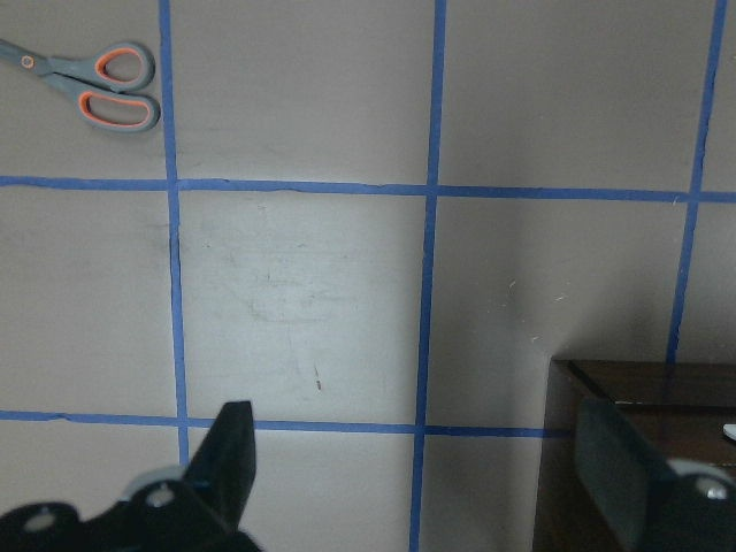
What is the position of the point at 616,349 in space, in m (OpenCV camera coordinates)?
(0.229, 0.071, 0.514)

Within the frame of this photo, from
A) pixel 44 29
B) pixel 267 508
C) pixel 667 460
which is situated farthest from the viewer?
pixel 267 508

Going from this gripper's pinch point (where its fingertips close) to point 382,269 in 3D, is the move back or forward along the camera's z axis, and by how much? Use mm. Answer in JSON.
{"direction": "forward", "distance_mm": 344}

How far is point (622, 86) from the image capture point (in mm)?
469

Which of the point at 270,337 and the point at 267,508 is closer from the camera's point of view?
the point at 270,337

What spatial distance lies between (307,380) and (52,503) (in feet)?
1.424

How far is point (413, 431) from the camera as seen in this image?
53.4 centimetres

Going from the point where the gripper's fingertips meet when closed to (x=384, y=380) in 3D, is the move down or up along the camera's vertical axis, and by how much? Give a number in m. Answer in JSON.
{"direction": "down", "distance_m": 0.064}

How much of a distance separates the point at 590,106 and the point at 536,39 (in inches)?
2.95

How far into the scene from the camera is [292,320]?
20.25 inches

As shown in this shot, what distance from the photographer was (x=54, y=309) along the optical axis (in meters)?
0.516

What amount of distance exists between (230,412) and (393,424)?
1.378 ft

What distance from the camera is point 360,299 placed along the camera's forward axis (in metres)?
0.509

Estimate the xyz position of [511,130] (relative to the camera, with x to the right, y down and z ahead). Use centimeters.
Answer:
(11.8, -12.8, 47.8)

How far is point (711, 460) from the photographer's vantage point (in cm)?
32.5

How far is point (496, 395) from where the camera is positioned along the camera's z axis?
0.525m

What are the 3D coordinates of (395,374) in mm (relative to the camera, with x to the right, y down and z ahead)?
(17, 97, 523)

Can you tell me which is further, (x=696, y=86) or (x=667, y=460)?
(x=696, y=86)

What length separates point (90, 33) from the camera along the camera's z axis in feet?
1.533

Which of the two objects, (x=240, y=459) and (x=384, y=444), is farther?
(x=384, y=444)

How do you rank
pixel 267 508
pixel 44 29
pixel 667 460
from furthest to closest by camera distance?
pixel 267 508 → pixel 44 29 → pixel 667 460

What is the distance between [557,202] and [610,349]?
0.494 ft

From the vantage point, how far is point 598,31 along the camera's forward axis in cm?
46.1

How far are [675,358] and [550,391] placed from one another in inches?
4.92

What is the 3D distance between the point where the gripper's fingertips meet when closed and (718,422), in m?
0.325

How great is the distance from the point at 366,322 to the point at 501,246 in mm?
146

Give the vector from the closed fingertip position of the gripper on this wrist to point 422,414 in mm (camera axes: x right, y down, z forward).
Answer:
(33, 99, 371)
